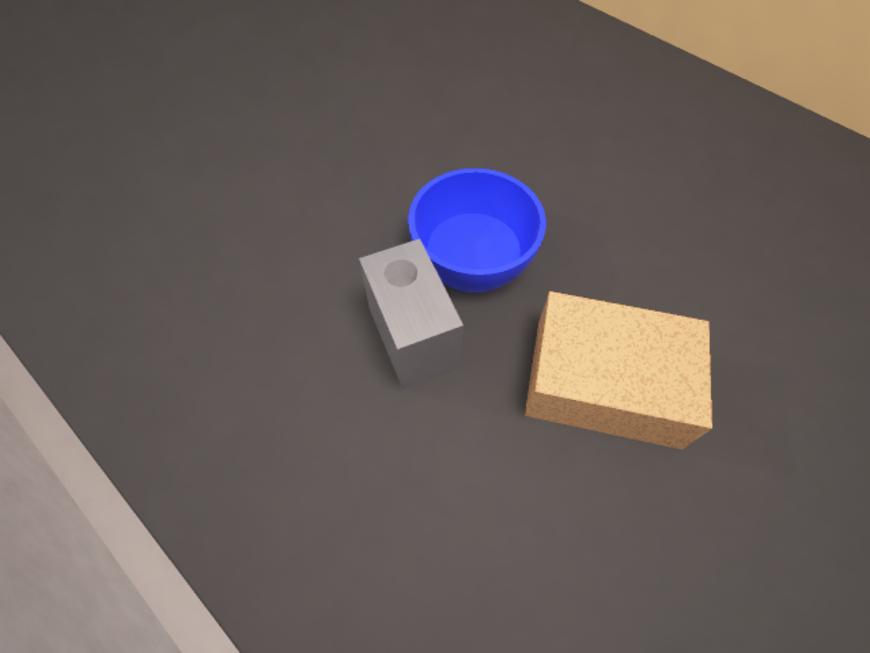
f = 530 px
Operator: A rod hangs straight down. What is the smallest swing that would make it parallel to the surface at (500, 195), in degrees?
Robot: 13 deg.
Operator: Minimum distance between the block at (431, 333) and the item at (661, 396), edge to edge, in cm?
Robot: 5.9 centimeters.
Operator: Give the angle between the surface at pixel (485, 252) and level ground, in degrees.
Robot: 0 deg.
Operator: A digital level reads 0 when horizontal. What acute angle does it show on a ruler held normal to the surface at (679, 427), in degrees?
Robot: 2 deg.
